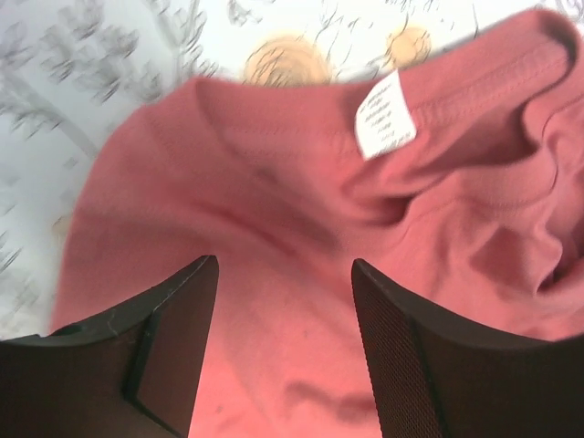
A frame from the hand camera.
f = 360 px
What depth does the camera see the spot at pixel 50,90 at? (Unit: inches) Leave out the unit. 4.8
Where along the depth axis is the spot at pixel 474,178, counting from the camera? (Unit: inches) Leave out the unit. 6.1
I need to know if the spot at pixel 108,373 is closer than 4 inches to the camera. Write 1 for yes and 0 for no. 1
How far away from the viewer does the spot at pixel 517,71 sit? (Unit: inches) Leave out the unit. 6.3
